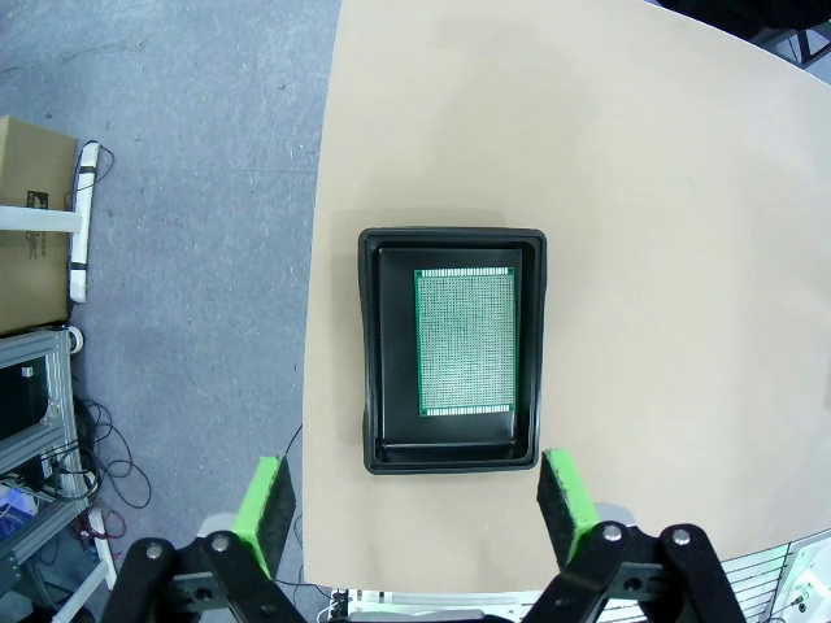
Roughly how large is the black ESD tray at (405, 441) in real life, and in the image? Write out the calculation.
True size ≈ 18.7 cm
Opposite edges: (452, 229), (452, 471)
Size in the image = 471 − 229 = 242 px
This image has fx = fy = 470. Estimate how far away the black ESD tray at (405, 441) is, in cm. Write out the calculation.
Distance = focal length × true size / size in the image = 470 × 18.7 / 242 = 36.3 cm
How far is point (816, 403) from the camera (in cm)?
40.4
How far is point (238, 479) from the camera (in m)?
1.30
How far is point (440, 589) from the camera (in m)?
0.41
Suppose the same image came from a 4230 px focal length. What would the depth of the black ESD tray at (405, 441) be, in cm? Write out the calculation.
Distance = focal length × true size / size in the image = 4230 × 18.7 / 242 = 326.9 cm
